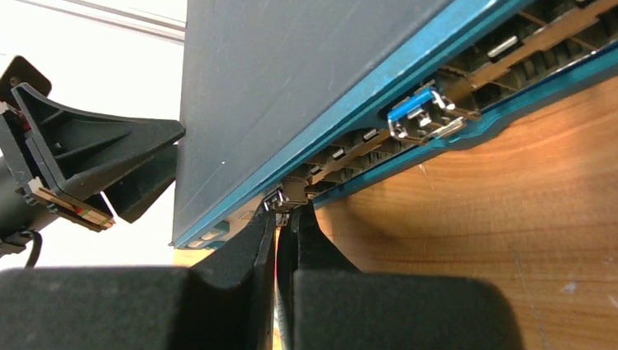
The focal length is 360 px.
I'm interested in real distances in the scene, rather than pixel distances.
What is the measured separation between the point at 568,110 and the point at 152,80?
63.3cm

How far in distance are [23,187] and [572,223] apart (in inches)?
10.39

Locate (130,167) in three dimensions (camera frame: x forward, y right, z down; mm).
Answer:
(244, -125, -5)

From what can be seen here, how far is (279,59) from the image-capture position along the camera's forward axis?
0.357 ft

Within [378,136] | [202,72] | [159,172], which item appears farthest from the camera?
[159,172]

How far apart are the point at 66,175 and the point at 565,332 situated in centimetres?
25.4

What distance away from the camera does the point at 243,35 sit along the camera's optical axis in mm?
150

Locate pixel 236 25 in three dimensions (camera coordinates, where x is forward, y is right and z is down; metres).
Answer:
(0.162, -0.034, -0.070)

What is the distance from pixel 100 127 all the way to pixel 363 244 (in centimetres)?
21.3

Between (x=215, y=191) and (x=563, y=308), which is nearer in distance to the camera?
(x=563, y=308)

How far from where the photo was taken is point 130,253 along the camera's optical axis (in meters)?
0.525

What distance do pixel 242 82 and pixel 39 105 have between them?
0.201 m

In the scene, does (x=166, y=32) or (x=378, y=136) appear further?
(x=166, y=32)

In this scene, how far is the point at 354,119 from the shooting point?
0.072 metres

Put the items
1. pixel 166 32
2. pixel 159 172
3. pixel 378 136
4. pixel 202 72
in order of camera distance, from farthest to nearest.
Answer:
pixel 166 32 > pixel 159 172 > pixel 202 72 > pixel 378 136

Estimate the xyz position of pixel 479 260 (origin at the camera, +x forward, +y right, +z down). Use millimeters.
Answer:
(87, 41, 20)

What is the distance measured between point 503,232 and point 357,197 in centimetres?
5.7

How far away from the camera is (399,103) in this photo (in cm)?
6.6

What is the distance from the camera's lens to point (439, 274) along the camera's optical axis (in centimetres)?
9.9

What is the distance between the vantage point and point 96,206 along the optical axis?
0.246 meters

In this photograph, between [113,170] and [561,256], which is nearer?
[561,256]

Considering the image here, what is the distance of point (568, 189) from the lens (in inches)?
2.80

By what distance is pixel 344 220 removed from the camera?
139 mm
